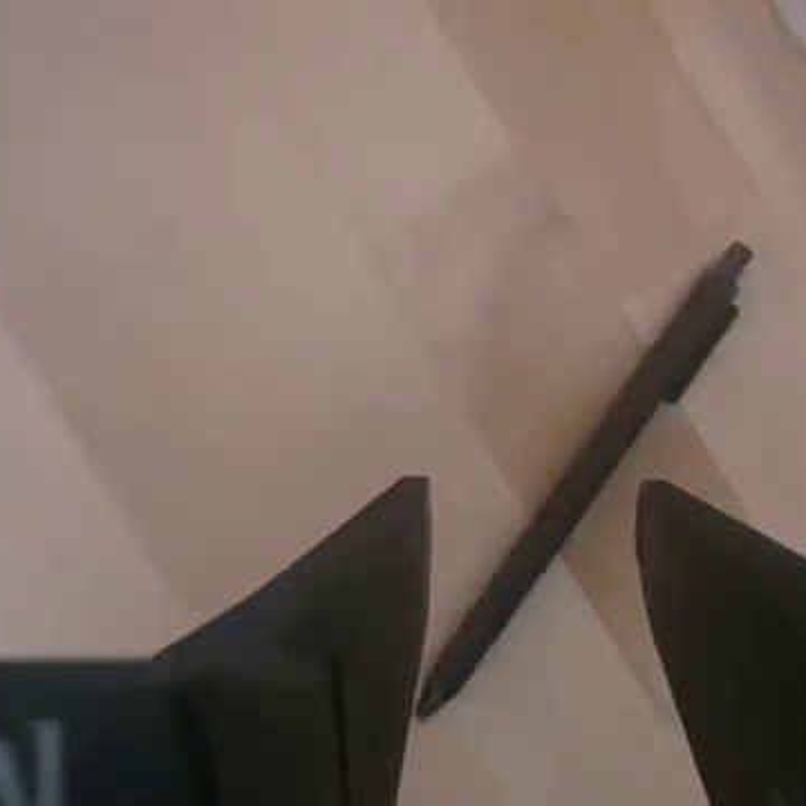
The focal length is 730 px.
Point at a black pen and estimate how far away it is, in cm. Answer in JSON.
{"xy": [666, 370], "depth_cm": 19.2}
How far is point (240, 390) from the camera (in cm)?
19.6
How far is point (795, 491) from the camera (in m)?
0.193
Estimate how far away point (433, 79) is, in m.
0.194
